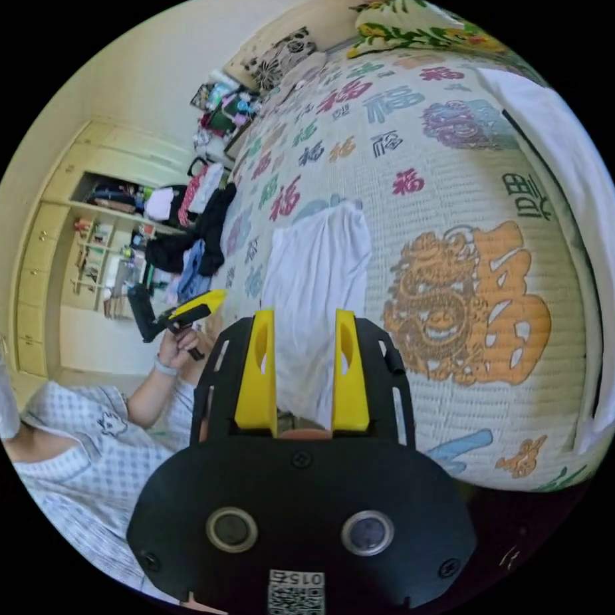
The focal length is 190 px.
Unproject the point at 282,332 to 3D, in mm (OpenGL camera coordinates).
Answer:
(-44, -43, -324)

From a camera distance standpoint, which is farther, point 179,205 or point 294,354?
point 179,205

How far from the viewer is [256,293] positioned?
40.3 centimetres

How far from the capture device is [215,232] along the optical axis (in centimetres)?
66.4

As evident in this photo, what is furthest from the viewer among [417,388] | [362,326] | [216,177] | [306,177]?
[216,177]

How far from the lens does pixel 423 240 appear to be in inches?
7.20

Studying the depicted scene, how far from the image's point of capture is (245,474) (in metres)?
0.037

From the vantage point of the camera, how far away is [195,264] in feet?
2.165

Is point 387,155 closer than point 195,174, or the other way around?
point 387,155

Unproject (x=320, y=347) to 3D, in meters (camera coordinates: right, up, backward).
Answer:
(0.019, -0.056, -0.260)

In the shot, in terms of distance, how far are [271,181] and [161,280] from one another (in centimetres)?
235.0

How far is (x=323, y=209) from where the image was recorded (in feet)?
0.988

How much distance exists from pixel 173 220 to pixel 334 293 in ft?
6.235

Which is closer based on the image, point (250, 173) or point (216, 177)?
point (250, 173)

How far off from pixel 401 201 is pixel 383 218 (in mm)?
34

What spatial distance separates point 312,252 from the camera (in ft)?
0.988

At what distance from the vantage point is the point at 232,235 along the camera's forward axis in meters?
0.605

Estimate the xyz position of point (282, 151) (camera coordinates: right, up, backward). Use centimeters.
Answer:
(-7.5, 49.2, -47.4)

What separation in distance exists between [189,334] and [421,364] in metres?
0.390

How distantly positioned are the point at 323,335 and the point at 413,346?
0.123 metres

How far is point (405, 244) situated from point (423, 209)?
52 millimetres

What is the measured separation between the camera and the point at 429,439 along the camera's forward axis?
0.135m

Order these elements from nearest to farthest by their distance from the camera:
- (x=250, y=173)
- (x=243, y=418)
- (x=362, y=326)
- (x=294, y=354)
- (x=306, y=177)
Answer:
(x=243, y=418) → (x=362, y=326) → (x=294, y=354) → (x=306, y=177) → (x=250, y=173)
